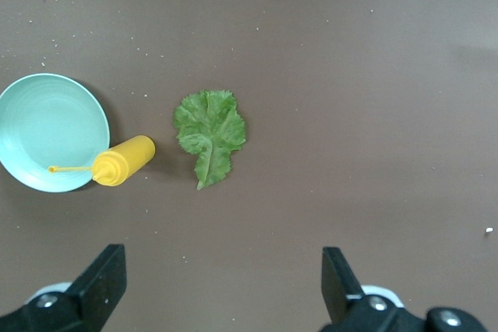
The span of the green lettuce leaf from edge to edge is 0.110 metres.
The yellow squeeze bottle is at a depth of 0.427 metres.
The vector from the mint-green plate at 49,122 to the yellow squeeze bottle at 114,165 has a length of 0.227 metres.
